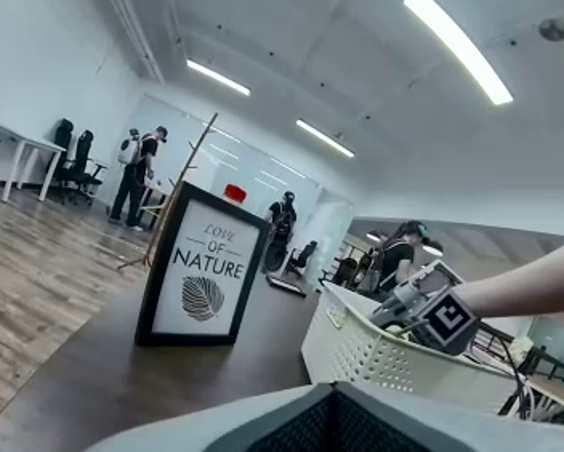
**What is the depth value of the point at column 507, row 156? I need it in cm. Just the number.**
239.4

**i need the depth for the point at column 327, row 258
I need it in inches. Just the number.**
206.8

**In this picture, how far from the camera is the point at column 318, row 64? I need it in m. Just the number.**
3.764

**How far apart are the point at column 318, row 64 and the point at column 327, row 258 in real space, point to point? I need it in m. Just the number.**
3.777

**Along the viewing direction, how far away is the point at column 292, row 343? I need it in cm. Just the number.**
45.2

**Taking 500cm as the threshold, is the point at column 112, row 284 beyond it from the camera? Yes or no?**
no

